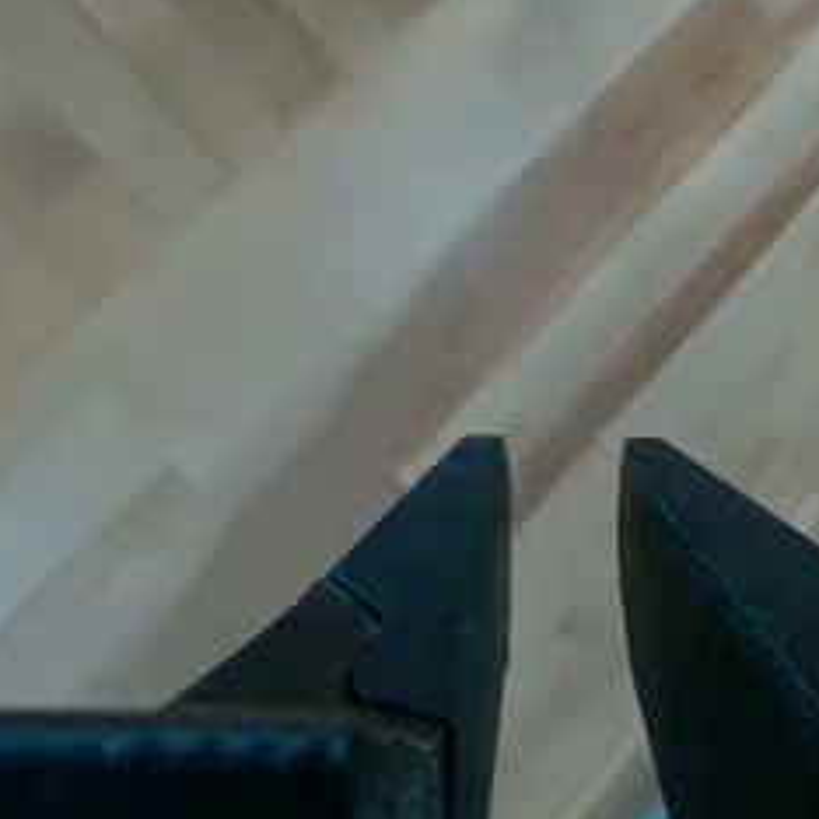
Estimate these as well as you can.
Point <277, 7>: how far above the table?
0.170 m.

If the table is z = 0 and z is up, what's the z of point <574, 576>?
0.000 m.

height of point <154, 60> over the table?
0.170 m.

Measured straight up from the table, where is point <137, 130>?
0.170 m.

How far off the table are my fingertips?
0.266 m.

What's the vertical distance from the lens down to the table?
0.366 m.

